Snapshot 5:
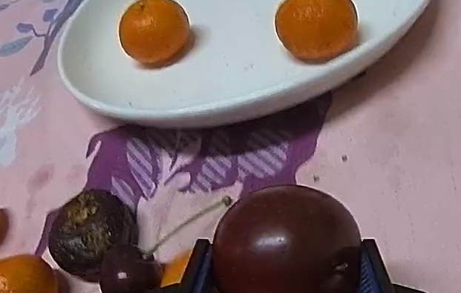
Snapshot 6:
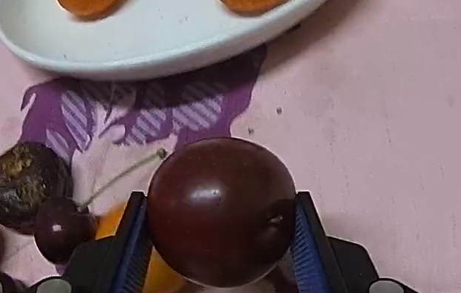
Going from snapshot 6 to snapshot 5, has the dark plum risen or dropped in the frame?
dropped

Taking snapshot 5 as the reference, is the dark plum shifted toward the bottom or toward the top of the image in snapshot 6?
toward the top

